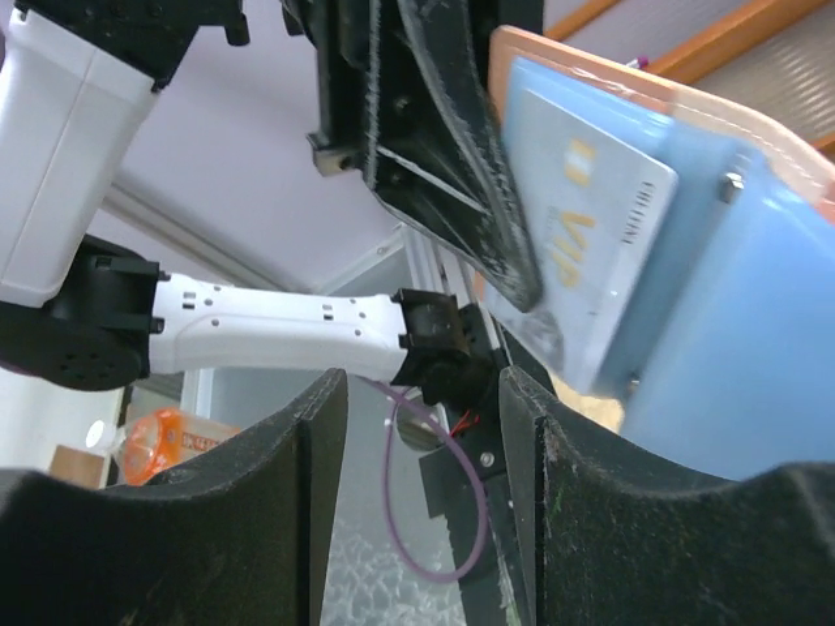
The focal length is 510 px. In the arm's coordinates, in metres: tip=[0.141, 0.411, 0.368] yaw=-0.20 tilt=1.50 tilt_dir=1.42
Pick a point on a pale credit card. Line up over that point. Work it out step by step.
Pale credit card: pixel (595, 196)
Going straight down, the gripper lands at: (681, 549)
Gap right in the picture ~ 0.060 m, ignoring height (the point only appears left of the landing spot because of the viewpoint)
Gap up in the picture ~ 0.032 m
Picture right, in the arm's axes = (cos(yaw), sin(yaw)) = (cos(-0.20), sin(-0.20)) = (0.980, -0.199)
Picture up, in the arm's axes = (-sin(yaw), cos(yaw)) = (0.199, 0.980)
Move = gap right * picture right + gap up * picture up = 0.060 * (0.980, -0.199) + 0.032 * (0.199, 0.980) = (0.065, 0.019) m
Goal = tip + move = (0.141, 0.411) + (0.065, 0.019) = (0.206, 0.430) m
Length of the move = sqrt(0.065**2 + 0.019**2) = 0.068 m
Lined up to begin with (within 0.02 m)? 0.068 >= 0.02, so no
